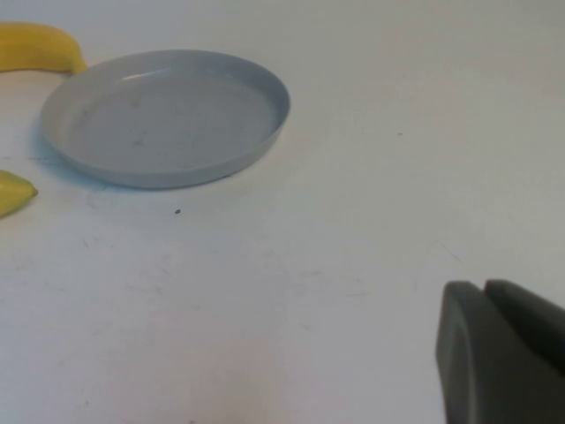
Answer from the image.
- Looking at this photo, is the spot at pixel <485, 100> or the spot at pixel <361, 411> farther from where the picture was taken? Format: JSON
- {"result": "spot at pixel <485, 100>"}
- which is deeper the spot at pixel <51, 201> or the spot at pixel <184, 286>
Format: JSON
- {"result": "spot at pixel <51, 201>"}
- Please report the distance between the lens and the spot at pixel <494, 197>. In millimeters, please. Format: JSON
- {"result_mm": 378}
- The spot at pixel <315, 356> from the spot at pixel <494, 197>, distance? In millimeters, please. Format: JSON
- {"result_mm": 187}
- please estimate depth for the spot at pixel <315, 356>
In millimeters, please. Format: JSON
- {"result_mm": 277}
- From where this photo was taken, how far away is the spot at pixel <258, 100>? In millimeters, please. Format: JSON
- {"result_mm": 466}
